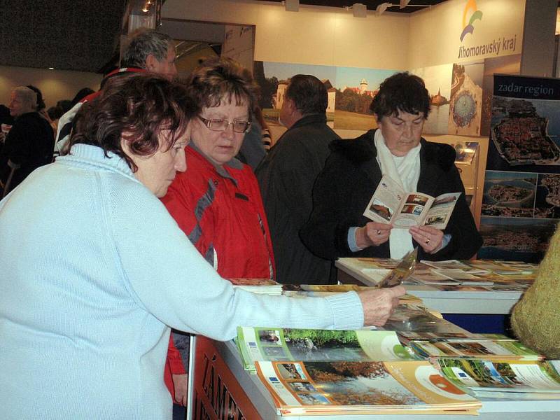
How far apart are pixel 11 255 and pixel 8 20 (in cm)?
1628

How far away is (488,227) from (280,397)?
494cm

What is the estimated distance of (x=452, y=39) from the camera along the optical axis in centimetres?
827

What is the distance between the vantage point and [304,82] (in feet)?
13.3

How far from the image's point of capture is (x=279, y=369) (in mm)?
1453

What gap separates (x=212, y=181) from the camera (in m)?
2.29

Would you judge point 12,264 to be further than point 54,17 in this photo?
No

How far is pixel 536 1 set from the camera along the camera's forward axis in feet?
22.2

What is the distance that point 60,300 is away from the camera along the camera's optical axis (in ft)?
4.59

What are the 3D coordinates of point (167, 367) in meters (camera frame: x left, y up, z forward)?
(0.37, -0.52, 2.21)

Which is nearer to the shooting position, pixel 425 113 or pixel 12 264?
pixel 12 264

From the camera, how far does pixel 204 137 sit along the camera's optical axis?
2.44 meters

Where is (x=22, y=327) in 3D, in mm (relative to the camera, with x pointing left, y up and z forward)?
(548, -249, 1424)

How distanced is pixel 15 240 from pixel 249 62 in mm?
8112

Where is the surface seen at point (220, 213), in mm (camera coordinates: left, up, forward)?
(198, -11, 2248)

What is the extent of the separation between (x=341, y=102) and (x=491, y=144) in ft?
12.2

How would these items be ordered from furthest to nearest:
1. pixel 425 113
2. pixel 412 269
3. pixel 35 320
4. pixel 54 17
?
pixel 54 17 → pixel 425 113 → pixel 412 269 → pixel 35 320

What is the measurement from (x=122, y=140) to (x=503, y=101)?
5021mm

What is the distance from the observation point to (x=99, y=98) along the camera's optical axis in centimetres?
156

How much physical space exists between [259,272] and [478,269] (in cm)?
115

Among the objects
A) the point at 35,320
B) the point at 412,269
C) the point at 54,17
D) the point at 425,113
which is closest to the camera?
the point at 35,320

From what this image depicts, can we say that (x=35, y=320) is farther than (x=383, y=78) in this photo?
No

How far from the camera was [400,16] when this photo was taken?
955 centimetres
